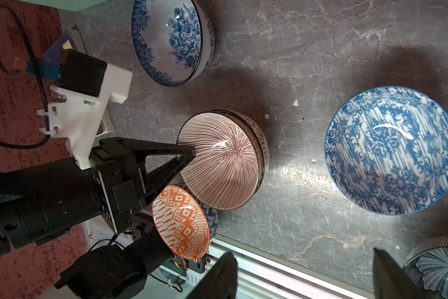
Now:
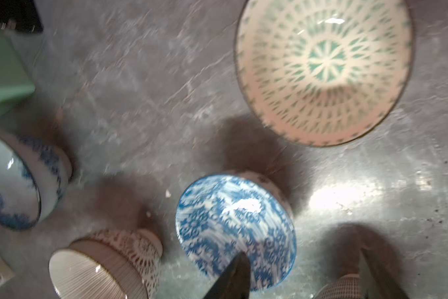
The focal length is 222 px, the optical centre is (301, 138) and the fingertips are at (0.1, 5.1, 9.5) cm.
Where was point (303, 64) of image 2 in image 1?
out of view
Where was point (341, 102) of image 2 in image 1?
out of view
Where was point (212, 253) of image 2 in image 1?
[340, 166]
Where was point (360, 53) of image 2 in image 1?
out of view
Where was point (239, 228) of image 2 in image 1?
[363, 156]
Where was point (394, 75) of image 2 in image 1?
out of view
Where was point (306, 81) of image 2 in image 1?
out of view
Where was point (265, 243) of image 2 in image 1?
[386, 178]
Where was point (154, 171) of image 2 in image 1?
[293, 77]
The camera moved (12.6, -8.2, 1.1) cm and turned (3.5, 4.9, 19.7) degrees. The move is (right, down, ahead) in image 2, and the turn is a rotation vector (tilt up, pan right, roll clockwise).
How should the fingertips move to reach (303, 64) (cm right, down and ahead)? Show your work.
Match in image 1: out of view, so can't triangulate
Depth by eye ≈ 19.9 cm
Right of the camera ≈ 0.2 cm
Down from the camera ≈ -6.2 cm
Offset = (right, down, depth) - fingertips = (0.2, -6.2, 19.9) - (0.1, 5.1, 9.5) = (0.1, -11.3, 10.4) cm
Between the fingers? no
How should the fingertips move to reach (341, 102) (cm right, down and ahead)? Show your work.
Match in image 1: out of view, so can't triangulate
Depth by eye ≈ 19.4 cm
Right of the camera ≈ 3.5 cm
Down from the camera ≈ -2.9 cm
Offset = (right, down, depth) - fingertips = (3.5, -2.9, 19.4) - (0.1, 5.1, 9.5) = (3.4, -8.0, 9.9) cm
Between the fingers? no
